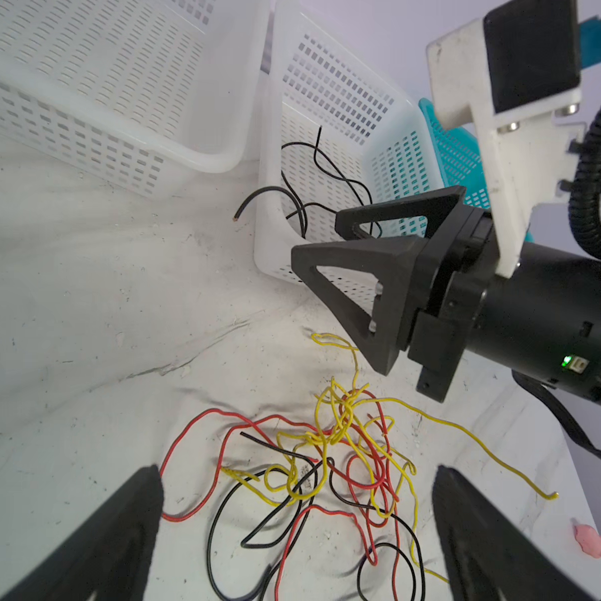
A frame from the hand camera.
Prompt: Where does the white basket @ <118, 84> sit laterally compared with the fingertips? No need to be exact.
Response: left by 18 cm

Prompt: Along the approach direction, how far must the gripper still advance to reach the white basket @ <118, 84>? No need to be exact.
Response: approximately 34 cm

